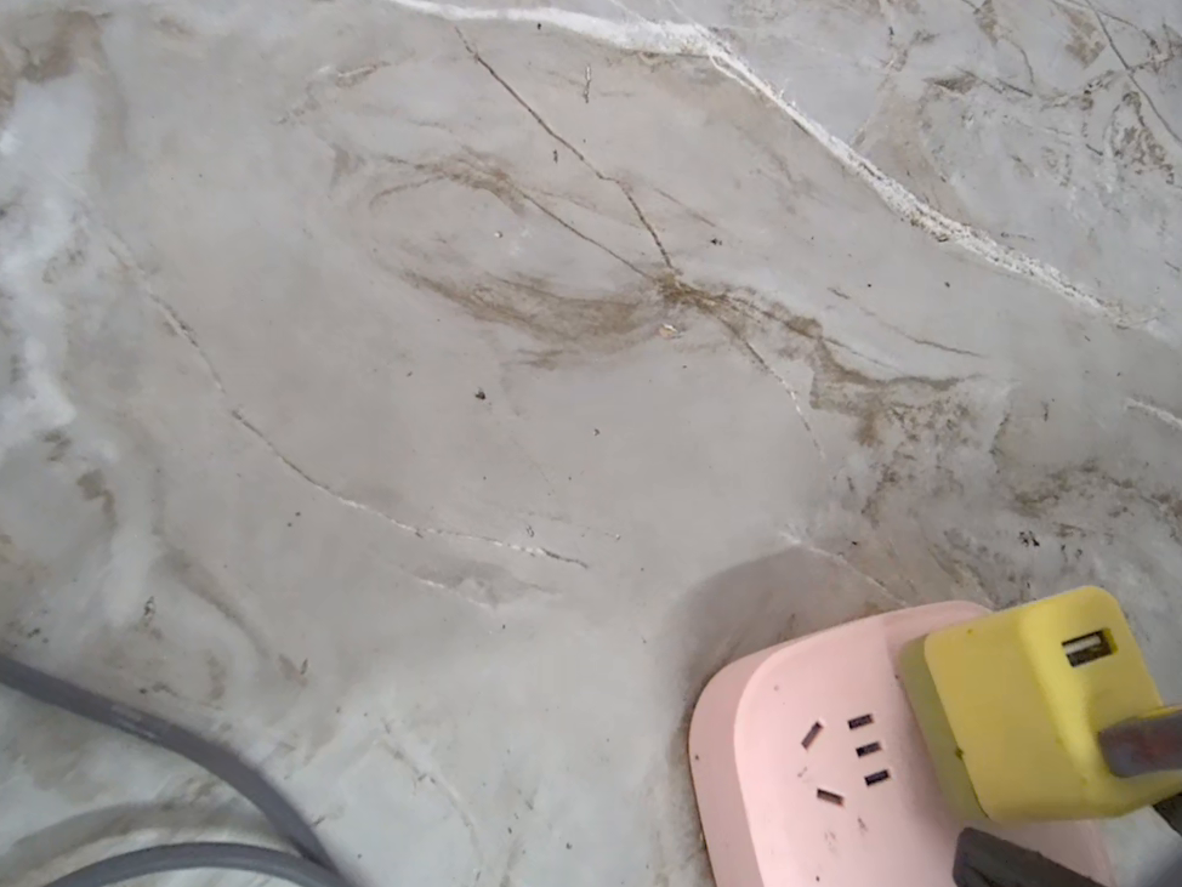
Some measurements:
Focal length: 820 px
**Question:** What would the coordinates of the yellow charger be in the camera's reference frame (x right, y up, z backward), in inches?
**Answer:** (3.7, -1.5, -6.5)

